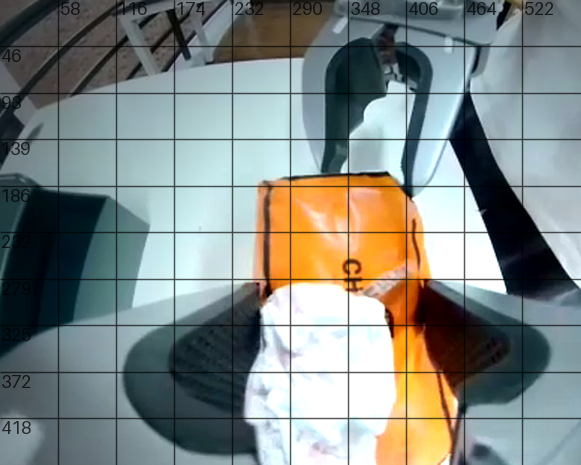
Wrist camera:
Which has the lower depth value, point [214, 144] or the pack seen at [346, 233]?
The pack seen at [346, 233] sits closer.
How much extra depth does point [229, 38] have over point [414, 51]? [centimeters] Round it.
Around 157 centimeters, I think.
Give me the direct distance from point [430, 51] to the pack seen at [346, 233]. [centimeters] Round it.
11 centimeters
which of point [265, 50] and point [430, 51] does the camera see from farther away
The farther one is point [265, 50].
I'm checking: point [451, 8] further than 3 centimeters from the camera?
yep
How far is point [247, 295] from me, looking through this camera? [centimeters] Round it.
Looks like 9 centimeters.
